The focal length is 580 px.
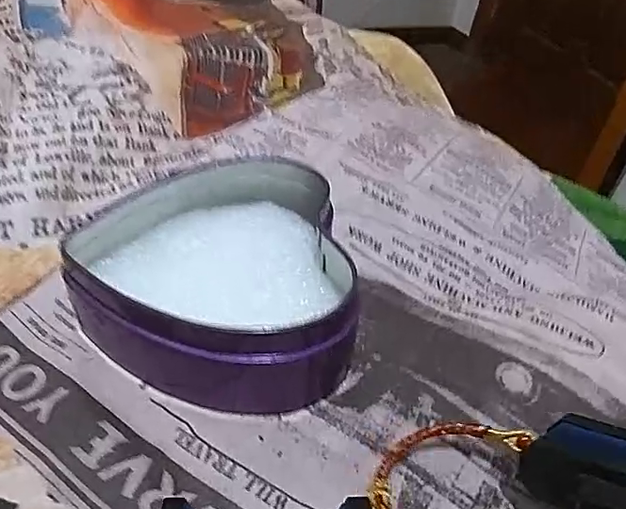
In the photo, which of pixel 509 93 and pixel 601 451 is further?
pixel 509 93

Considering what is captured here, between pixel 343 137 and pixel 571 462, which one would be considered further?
pixel 343 137

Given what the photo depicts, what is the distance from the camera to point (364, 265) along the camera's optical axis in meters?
0.239

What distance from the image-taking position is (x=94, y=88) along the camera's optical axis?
296 mm

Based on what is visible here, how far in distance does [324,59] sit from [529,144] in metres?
1.450

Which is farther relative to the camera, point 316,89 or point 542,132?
point 542,132

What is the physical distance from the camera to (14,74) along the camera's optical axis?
279 mm

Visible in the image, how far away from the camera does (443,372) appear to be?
189 millimetres

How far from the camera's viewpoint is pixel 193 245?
19.7 cm

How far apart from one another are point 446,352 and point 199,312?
0.088 metres

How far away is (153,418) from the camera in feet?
0.550

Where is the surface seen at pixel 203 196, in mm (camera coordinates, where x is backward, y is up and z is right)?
(-221, 23, -42)

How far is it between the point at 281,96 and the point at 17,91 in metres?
0.157

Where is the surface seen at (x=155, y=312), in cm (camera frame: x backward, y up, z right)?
(-15.9, -1.6, -4.4)

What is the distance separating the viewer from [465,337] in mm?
205

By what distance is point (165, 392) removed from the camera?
0.175 meters

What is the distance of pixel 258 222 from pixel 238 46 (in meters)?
0.241
